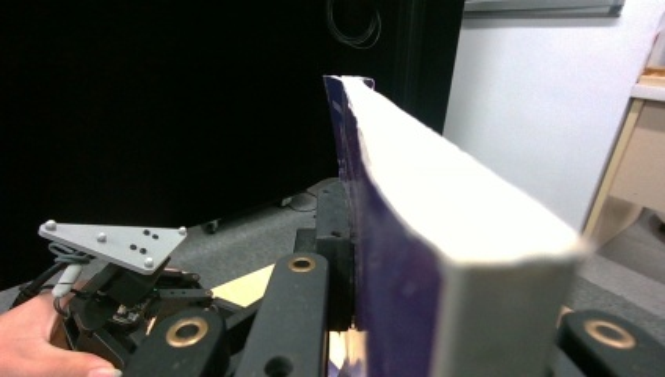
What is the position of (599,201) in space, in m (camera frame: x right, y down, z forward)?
(1.003, 0.046, 1.257)

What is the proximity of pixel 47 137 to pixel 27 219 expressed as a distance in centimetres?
27.2

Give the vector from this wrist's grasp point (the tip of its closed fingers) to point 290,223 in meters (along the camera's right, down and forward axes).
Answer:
(-0.205, 0.161, 1.571)

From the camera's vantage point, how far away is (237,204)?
59.13 inches

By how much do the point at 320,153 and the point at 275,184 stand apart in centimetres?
26.8

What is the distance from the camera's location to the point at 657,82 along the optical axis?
104.6cm

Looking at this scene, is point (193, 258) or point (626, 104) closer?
point (626, 104)

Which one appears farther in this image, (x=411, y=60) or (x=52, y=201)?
(x=411, y=60)

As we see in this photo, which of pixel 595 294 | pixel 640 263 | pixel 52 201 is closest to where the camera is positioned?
pixel 52 201

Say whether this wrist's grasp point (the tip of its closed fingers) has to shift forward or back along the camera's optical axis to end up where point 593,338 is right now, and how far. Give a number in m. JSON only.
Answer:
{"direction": "back", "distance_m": 0.052}

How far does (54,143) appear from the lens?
0.991 metres

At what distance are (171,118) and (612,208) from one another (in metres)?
1.703

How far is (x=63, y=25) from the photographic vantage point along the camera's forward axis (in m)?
0.893

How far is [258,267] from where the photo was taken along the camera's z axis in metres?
1.388

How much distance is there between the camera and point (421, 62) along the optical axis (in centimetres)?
142.0

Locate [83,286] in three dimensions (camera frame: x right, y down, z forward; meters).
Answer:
(-0.172, 0.068, 0.235)

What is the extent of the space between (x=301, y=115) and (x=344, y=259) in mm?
1440

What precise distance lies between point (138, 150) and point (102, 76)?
25.1cm

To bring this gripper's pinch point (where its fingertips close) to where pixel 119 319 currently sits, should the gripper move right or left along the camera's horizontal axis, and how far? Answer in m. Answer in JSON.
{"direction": "left", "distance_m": 0.163}

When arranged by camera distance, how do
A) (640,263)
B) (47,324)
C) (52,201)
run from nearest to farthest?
(47,324)
(52,201)
(640,263)

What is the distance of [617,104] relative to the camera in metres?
1.130

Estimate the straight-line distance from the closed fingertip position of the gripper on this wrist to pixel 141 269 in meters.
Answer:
0.202

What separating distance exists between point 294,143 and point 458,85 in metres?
0.808

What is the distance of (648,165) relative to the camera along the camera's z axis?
1.124 m

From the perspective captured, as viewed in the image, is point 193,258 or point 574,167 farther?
point 193,258

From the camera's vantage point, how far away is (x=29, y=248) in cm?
107.5

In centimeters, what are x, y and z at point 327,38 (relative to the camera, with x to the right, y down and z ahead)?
(-1.5, -61.3, 137.8)
